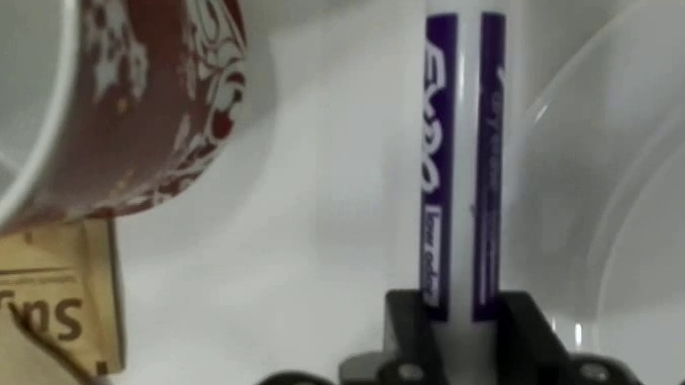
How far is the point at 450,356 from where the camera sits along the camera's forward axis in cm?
15.7

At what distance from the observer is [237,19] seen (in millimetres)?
195

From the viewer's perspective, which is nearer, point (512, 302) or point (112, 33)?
point (112, 33)

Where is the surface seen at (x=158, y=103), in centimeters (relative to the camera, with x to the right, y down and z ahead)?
(-3.6, -1.7, 14.5)

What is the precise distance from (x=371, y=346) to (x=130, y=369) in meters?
0.07

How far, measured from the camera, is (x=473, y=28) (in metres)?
0.15

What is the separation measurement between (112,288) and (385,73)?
10.0cm

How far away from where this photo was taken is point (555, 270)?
198 mm

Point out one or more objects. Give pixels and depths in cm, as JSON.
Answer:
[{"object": "cup", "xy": [139, 84], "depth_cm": 13.3}, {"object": "marker", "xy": [466, 146], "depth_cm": 15.6}]

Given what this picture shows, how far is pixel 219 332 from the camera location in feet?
0.70

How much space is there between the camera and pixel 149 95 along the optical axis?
5.47 inches

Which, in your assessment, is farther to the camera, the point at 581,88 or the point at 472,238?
the point at 581,88

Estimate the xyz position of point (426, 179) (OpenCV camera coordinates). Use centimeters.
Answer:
(1.8, -0.3, 16.3)

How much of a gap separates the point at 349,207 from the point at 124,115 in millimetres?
85

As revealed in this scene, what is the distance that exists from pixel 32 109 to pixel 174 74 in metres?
0.08

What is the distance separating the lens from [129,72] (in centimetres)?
12.9

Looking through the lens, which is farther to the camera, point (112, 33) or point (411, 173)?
point (411, 173)

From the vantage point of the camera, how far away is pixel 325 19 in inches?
7.87
